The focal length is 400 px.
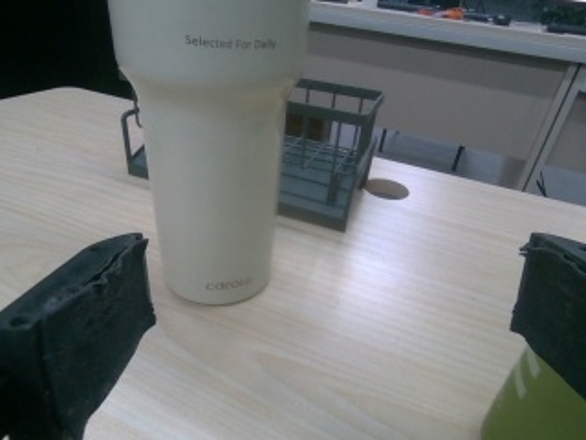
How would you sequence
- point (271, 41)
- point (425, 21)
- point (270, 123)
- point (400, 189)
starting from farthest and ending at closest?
point (425, 21), point (400, 189), point (270, 123), point (271, 41)

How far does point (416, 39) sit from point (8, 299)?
150.5 centimetres

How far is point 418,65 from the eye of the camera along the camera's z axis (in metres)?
1.463

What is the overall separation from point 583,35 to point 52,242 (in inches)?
69.33

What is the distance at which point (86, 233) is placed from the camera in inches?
12.47

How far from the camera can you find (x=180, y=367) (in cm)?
21.9

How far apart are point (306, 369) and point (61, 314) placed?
0.605ft

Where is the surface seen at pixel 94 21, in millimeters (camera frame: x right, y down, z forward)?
(-716, -718, 1430)

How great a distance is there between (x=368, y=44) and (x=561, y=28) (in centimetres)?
67.6

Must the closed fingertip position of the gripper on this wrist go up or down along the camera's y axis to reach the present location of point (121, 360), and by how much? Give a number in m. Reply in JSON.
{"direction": "down", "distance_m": 0.021}

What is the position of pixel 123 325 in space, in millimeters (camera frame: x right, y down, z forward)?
(-34, 21, 79)

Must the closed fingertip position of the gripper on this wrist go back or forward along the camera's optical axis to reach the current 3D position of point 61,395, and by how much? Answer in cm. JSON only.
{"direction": "back", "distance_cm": 5.1}

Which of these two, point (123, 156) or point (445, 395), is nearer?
point (445, 395)

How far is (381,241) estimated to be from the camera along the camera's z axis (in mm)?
345

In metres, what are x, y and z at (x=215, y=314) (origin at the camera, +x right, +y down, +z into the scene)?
(-0.050, 0.061, 0.256)

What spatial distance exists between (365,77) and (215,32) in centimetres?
150.6

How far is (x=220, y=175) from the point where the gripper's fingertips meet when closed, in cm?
11.4

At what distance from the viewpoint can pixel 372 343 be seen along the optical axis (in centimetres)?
24.7

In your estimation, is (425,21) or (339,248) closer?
(339,248)

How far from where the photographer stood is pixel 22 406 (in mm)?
59

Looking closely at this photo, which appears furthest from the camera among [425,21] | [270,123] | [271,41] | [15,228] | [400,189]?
[425,21]

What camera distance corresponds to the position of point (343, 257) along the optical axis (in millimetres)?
321

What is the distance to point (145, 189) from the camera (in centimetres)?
38.4

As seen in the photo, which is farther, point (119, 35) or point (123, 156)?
point (123, 156)

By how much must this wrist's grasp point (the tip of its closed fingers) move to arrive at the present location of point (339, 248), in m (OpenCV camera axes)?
(0.030, 0.017, 0.218)

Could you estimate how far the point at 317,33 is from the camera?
155.8 centimetres
